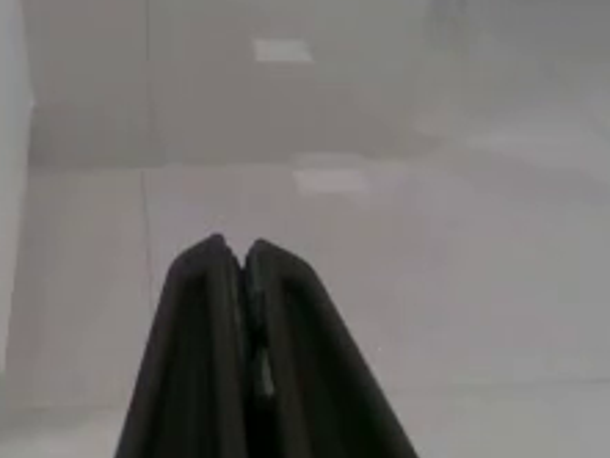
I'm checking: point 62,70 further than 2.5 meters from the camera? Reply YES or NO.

NO

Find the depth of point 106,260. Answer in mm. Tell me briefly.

The distance from the camera to point 106,260 is 1090 millimeters.

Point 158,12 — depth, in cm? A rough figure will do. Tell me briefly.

The camera sees point 158,12 at a depth of 124 centimeters.

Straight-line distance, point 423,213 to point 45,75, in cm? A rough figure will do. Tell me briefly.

The distance of point 423,213 from point 45,75 is about 56 centimeters.

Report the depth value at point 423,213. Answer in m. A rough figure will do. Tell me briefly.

The distance between the lens and point 423,213 is 1.22 meters.

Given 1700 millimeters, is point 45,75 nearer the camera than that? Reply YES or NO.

YES

